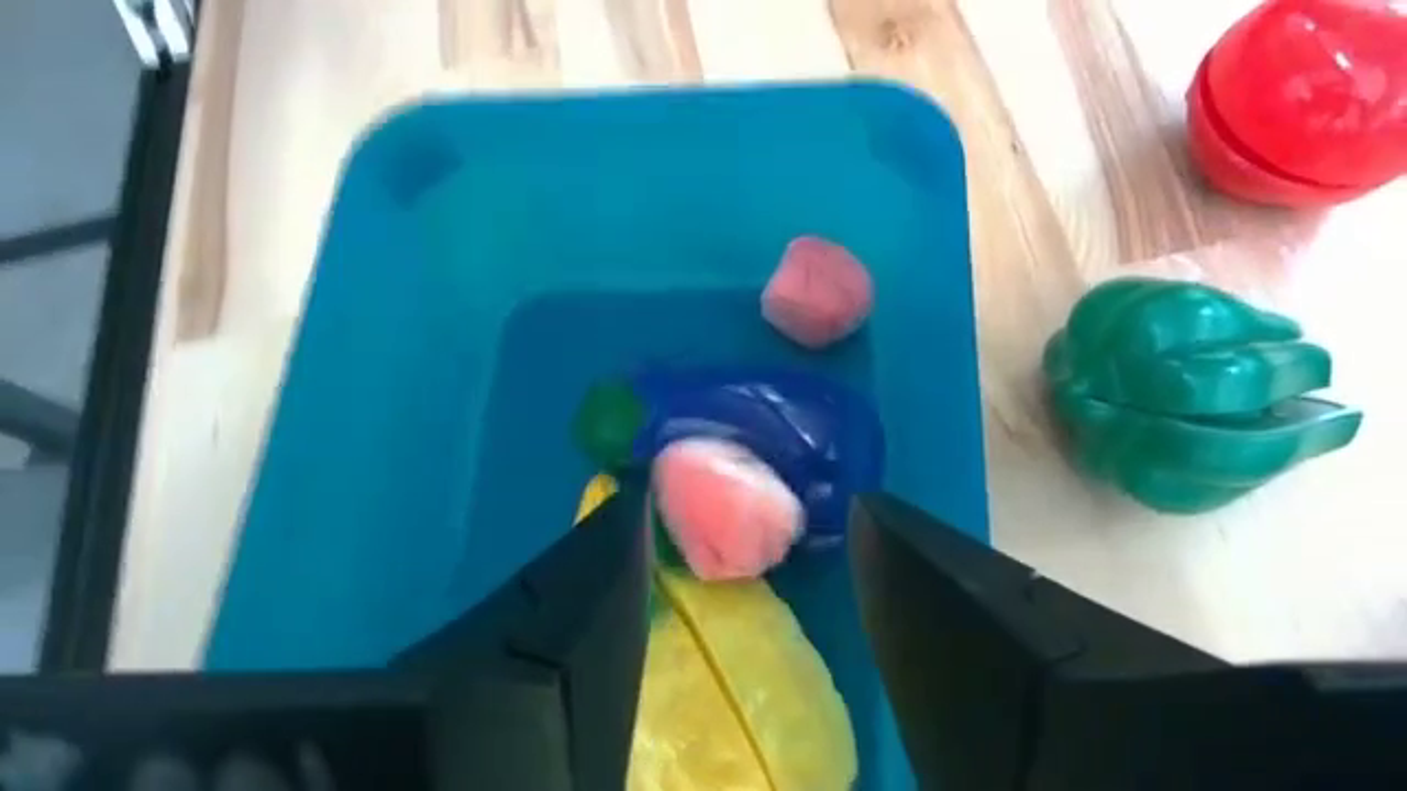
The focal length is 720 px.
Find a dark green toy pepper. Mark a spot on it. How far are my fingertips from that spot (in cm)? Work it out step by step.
Where the fingertips would meet: at (769, 516), depth ≈ 10.9 cm
Dark green toy pepper: at (1183, 372), depth ≈ 14.0 cm
Ahead = object depth - fingertip depth = 14.0 - 10.9 = 3.1 cm
Right of the fingertips ≈ 8.5 cm
Down from the fingertips ≈ -2.3 cm
Total distance = √(ahead² + right² + down²) = √(3.1² + 8.5² + (-2.3)²) = 9.3 cm
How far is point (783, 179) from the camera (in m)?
0.16
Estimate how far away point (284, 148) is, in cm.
24.5
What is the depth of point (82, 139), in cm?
26.0
